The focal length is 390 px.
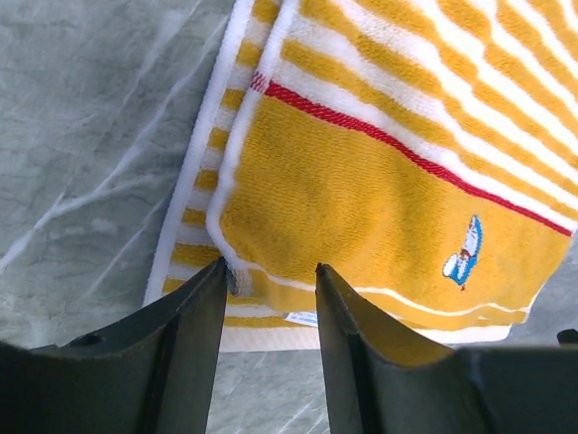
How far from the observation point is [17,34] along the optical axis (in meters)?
0.106

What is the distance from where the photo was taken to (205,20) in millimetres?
128

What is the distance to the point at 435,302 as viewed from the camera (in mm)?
238

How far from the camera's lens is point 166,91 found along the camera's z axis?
0.132 m

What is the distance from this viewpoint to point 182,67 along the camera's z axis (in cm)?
13.1

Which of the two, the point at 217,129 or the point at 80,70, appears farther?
the point at 217,129

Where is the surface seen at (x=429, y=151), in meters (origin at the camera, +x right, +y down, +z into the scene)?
(0.065, -0.030, 0.180)

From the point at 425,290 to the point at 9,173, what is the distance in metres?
0.206

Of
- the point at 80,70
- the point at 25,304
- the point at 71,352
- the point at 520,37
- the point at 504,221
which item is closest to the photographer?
the point at 71,352

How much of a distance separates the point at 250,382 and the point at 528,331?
342mm

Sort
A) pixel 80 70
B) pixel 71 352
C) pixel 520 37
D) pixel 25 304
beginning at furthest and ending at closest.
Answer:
pixel 520 37 > pixel 25 304 > pixel 80 70 > pixel 71 352

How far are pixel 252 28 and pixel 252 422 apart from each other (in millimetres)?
218

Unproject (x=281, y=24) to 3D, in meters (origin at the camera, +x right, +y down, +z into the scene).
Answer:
(-0.003, -0.065, 0.131)

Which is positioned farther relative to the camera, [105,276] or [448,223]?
[448,223]

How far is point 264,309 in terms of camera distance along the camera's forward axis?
0.615 ft

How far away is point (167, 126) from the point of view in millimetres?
137

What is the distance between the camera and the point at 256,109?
14.0 centimetres

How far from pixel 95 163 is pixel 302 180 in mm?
76

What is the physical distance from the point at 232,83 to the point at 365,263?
0.110 meters

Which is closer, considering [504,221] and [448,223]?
[448,223]

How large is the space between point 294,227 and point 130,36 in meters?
0.092

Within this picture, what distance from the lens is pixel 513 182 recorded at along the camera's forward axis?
0.796ft

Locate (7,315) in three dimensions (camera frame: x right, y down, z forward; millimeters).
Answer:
(-101, 35, 137)
